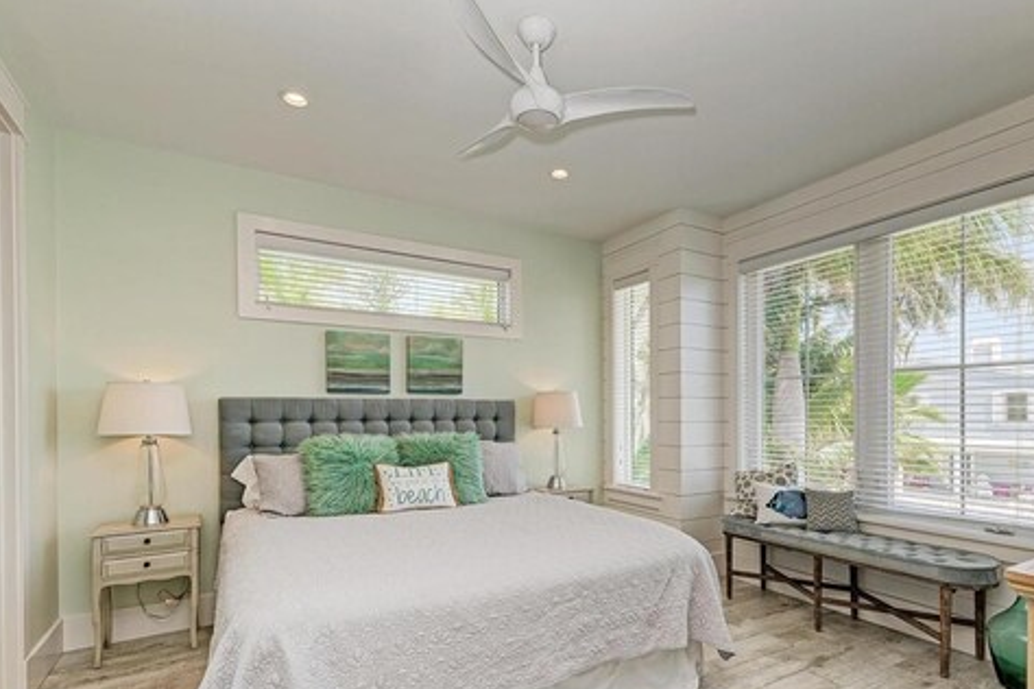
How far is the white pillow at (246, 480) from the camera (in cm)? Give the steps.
Opposite edges: (247, 454), (255, 509)
Real span ≈ 32.7 cm
Apparent span = √((255 − 247)² + (509 − 454)²) = 56 px
Focal length ≈ 570 px
Distance = focal length × real span / apparent span = 570 × 32.7 / 56 = 332.8 cm
